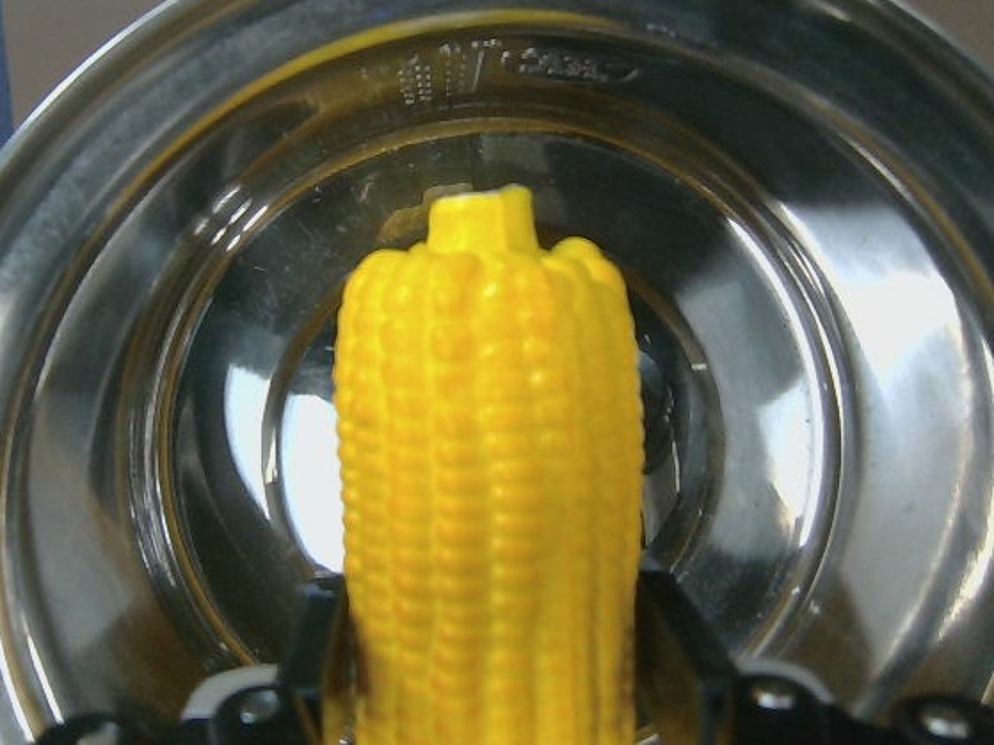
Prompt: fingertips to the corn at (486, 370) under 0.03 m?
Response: no

